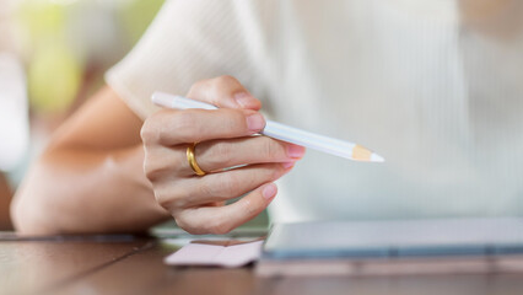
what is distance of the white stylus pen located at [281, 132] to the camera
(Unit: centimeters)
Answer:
Approximately 74.6cm.
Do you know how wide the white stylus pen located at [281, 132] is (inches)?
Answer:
I'd say 0.4in.
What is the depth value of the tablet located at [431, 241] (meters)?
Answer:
Roughly 0.624m from the viewpoint.
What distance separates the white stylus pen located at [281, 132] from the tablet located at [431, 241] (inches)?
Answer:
The distance is about 6.5in.
